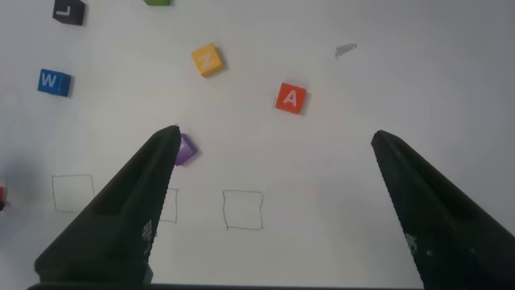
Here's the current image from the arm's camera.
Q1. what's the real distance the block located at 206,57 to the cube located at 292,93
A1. Approximately 4.4 inches.

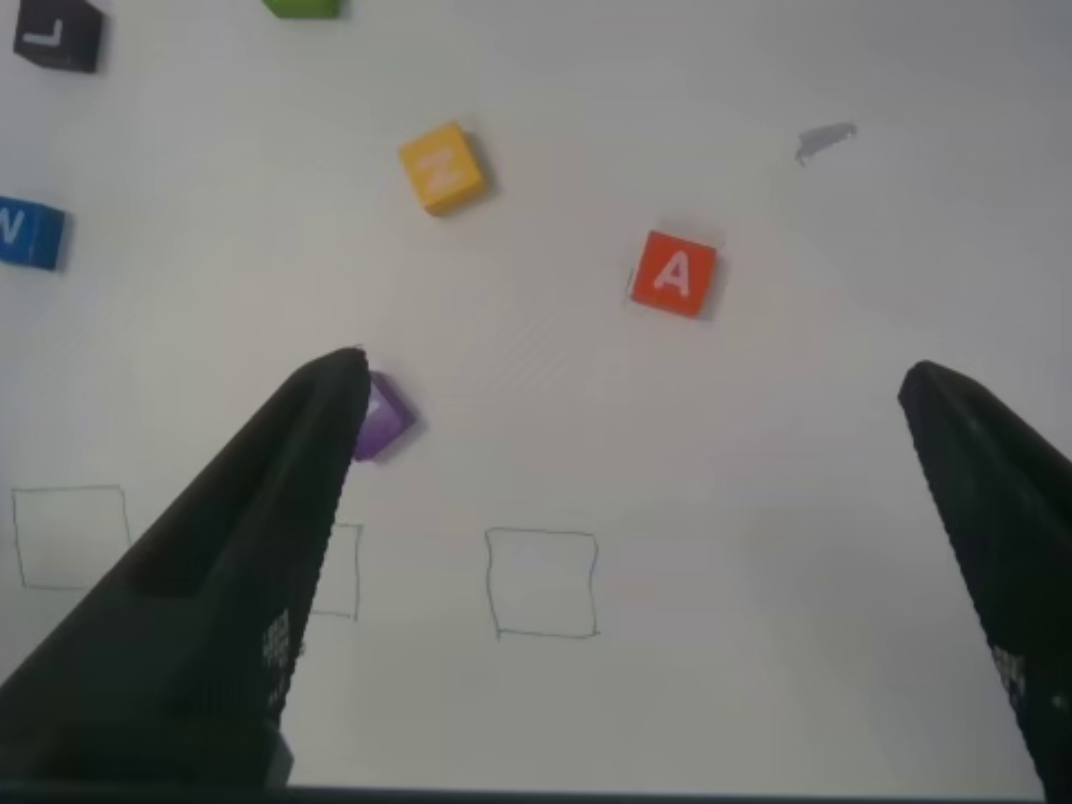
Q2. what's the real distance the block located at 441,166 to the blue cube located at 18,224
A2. Approximately 7.9 inches.

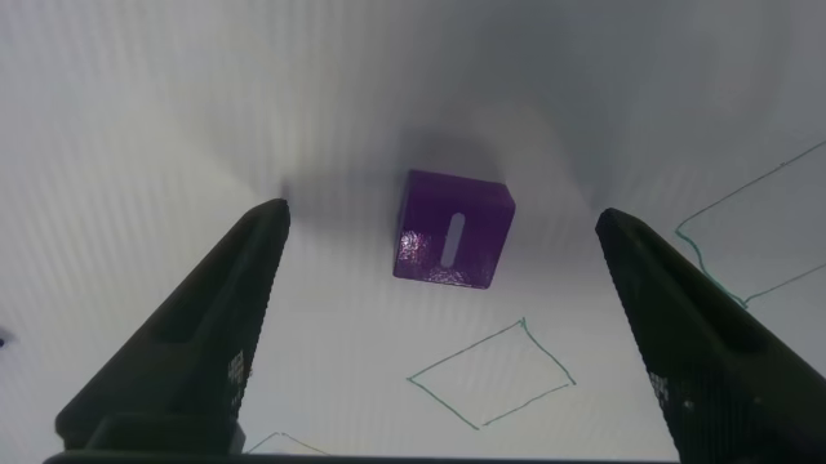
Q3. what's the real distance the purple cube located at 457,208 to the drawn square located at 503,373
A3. Approximately 3.4 inches.

